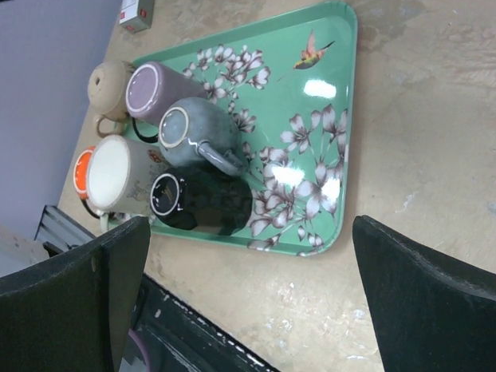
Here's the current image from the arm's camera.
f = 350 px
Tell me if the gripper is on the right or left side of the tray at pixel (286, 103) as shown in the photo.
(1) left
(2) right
1
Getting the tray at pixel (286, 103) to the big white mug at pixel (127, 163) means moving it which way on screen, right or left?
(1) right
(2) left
2
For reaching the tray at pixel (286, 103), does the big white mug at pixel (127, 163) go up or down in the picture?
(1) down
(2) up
2
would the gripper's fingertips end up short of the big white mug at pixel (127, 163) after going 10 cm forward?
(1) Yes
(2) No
1
